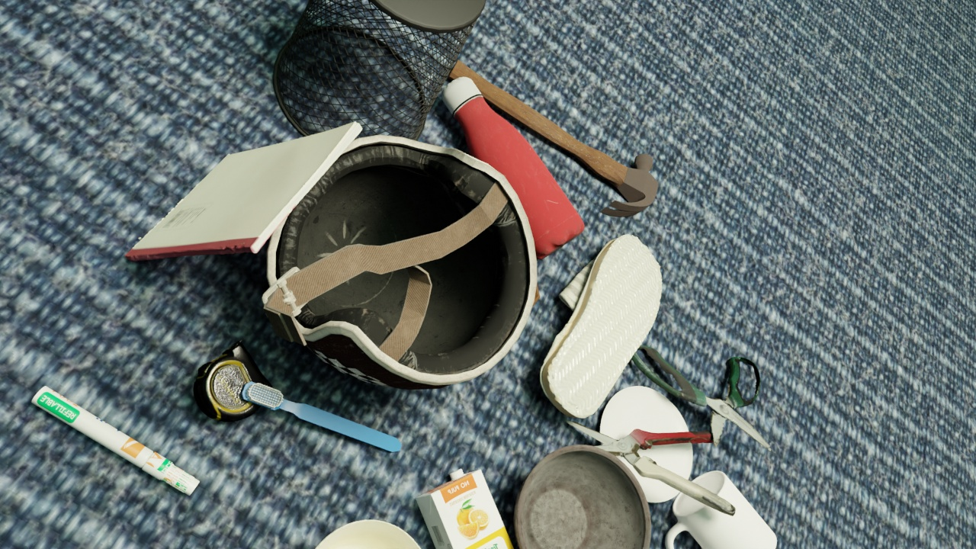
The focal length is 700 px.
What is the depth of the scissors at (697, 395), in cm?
88.6
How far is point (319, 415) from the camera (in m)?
0.643
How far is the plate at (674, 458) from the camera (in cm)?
82.5
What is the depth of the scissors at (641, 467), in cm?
77.0
